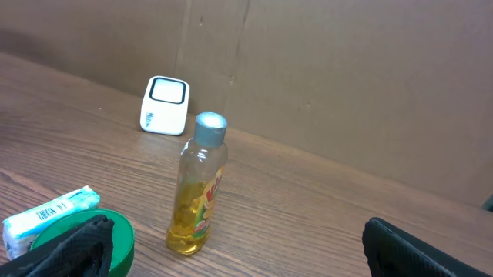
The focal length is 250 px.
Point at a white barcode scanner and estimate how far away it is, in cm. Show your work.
Location: (165, 102)
Opposite edges: (143, 102), (186, 108)
Apparent span = sqrt((186 - 143)^2 + (108 - 102)^2) = 43 px
Actual span: about 8.6 cm
Depth = focal length * actual span / apparent span = 250 * 8.6 / 43 = 50.0 cm
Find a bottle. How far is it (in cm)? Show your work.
Location: (204, 153)
Opposite edges: (178, 178), (217, 188)
Apparent span = sqrt((217 - 178)^2 + (188 - 178)^2) = 40 px
Actual span: about 4.0 cm
Depth = focal length * actual span / apparent span = 250 * 4.0 / 40 = 25.0 cm
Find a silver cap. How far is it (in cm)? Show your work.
Location: (211, 123)
Opposite edges: (208, 146), (212, 112)
Apparent span = sqrt((212 - 208)^2 + (146 - 112)^2) = 34 px
Actual span: about 3.3 cm
Depth = focal length * actual span / apparent span = 250 * 3.3 / 34 = 24.3 cm
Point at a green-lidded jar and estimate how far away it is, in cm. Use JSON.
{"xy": [124, 235], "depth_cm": 19.4}
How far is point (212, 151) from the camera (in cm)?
24.1
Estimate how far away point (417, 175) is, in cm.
59.6
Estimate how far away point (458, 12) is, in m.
0.47
